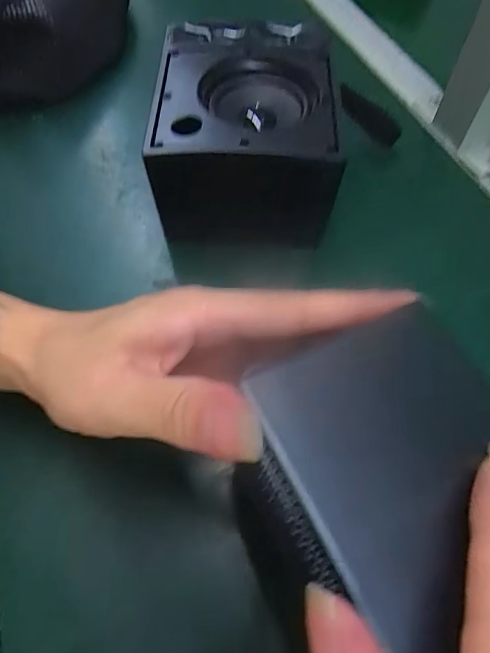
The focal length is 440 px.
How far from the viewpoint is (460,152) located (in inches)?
14.52

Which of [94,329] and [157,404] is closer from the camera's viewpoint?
[157,404]

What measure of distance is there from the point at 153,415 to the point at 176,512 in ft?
0.564

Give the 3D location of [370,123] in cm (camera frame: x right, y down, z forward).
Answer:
(9.7, -15.7, 34.3)

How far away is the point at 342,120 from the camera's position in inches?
13.14

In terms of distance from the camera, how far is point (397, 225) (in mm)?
409

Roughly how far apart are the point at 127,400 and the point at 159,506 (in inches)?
6.73

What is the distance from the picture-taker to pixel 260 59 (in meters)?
0.301

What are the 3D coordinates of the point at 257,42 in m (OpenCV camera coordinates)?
(0.008, -0.193, 0.302)

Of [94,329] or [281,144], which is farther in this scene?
[281,144]

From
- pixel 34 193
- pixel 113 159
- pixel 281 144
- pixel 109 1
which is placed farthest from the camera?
pixel 109 1

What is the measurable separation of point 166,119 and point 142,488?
235 mm

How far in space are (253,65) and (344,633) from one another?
1.050 feet

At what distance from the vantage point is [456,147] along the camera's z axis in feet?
1.209

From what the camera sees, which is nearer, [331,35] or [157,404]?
[157,404]

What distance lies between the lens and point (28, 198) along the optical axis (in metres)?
0.436

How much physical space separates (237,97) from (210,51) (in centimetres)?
3.7

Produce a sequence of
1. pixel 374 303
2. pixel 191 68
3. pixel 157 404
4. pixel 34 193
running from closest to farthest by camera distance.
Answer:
1. pixel 157 404
2. pixel 374 303
3. pixel 191 68
4. pixel 34 193

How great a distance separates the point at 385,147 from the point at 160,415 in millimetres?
312

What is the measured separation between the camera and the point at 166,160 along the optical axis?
262 millimetres

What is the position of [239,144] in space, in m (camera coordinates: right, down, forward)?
(-0.003, -0.103, 0.252)

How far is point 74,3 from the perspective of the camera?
0.504 m

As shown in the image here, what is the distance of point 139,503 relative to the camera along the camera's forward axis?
0.286 m
